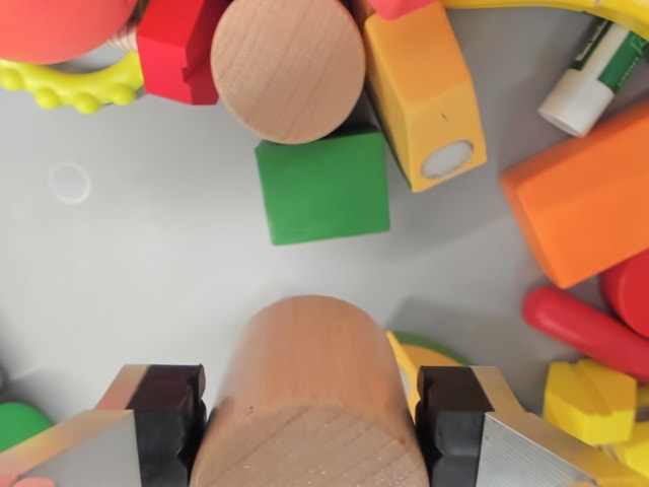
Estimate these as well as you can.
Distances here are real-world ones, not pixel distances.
direct distance point [584, 41]–point [590, 415]: 5.3 inches
point [442, 324] camera range: 8.5 inches
depth at point [372, 126]: 7.0 inches
3D dist point [156, 336] to point [138, 320]: 0.4 inches
point [590, 415] distance from viewpoint: 7.7 inches
